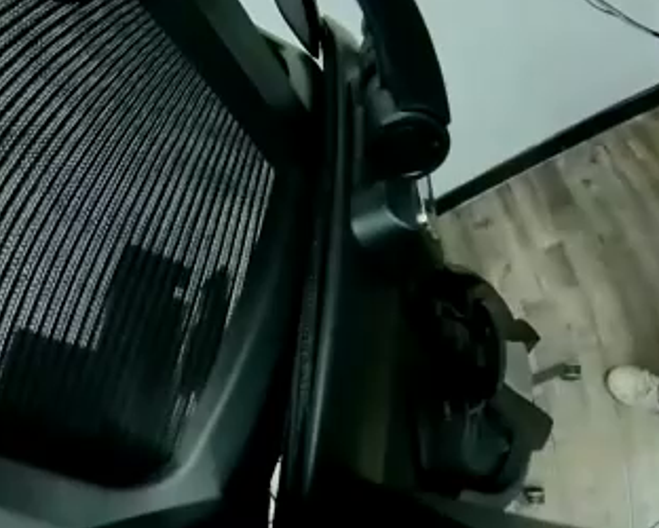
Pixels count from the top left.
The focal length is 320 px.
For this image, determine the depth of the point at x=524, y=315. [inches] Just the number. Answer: 37.5
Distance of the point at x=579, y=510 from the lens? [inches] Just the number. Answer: 22.4
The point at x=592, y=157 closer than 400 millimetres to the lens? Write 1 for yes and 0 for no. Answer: 0
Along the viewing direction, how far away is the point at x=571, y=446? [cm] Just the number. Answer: 68.0
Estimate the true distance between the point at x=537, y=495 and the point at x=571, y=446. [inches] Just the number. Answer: 6.9
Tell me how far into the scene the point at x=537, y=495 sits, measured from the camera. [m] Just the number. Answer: 0.674
